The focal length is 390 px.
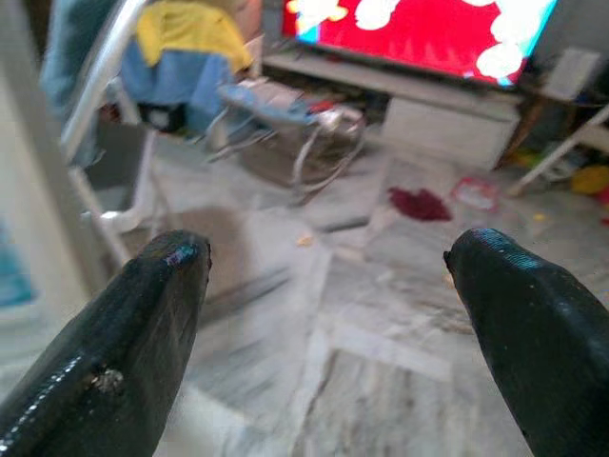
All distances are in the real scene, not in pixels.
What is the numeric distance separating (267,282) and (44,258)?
0.646 meters

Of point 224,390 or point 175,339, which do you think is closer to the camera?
point 175,339

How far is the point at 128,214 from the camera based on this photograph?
2.238ft

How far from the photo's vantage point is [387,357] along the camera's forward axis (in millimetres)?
961

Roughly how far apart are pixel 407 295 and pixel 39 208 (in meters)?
0.937

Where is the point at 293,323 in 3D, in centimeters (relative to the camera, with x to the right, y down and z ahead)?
(-2.9, 25.7, 100.4)

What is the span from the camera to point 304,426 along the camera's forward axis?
0.818m

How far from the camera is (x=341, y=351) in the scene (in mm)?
958

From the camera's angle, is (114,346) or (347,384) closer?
(114,346)

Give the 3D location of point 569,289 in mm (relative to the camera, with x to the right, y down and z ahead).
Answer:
(47, 12, 68)

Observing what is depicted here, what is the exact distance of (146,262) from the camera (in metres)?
0.075

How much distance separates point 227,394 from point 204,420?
0.069 metres

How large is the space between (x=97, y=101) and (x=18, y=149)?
13.2cm

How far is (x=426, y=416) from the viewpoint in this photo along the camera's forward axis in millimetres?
864

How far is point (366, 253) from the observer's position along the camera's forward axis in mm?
1250

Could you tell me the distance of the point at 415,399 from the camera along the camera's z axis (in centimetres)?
89.0

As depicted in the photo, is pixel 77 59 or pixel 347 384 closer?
pixel 77 59

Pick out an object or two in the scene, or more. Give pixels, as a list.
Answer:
- baby bouncer (284, 119)
- bright screen (418, 33)
